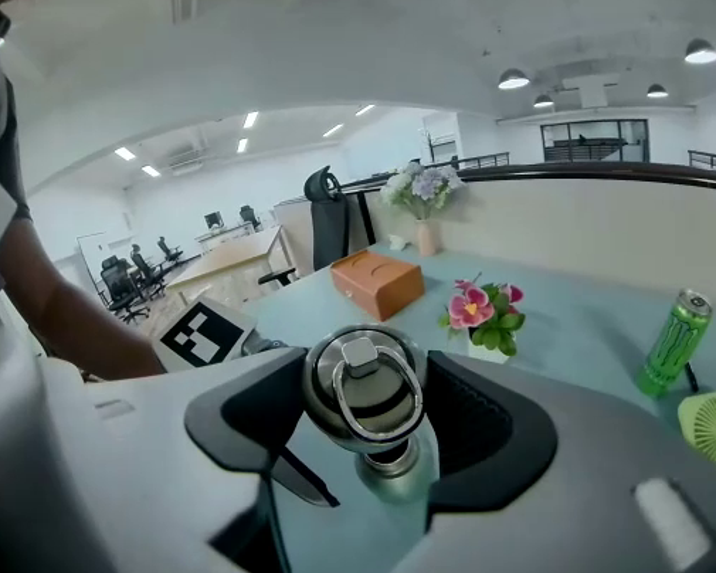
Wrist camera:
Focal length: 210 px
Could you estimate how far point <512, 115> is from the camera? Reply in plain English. The camera's distance to point <512, 115> comes out to 400.8 centimeters.
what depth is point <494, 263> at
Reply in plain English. In this image, the depth of point <494, 263> is roughly 55.9 centimeters.
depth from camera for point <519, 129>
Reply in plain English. In this image, the depth of point <519, 129> is roughly 410.1 centimeters.
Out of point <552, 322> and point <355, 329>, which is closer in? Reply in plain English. Comparing point <552, 322> with point <355, 329>, the nearer to the camera is point <355, 329>.
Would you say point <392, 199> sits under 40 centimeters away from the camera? No.
